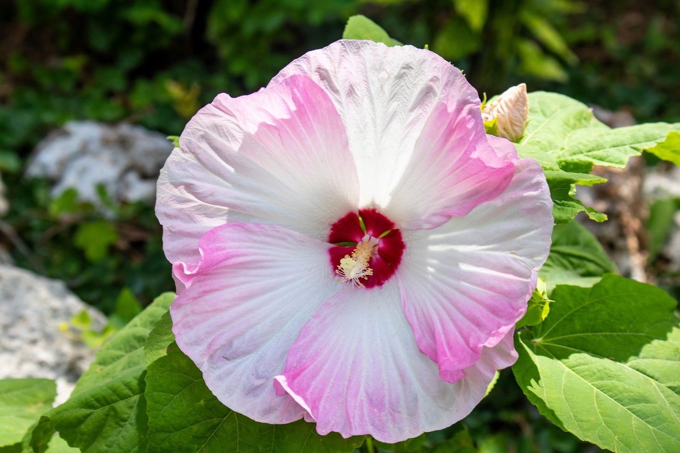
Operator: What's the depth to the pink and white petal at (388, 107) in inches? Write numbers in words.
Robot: Sixteen inches.
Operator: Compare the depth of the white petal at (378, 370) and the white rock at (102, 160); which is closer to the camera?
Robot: The white petal.
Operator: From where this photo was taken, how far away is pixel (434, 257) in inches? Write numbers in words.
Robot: Sixteen inches.
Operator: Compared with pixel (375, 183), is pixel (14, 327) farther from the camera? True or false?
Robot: True.
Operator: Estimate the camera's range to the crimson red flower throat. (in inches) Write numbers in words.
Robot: Seventeen inches.
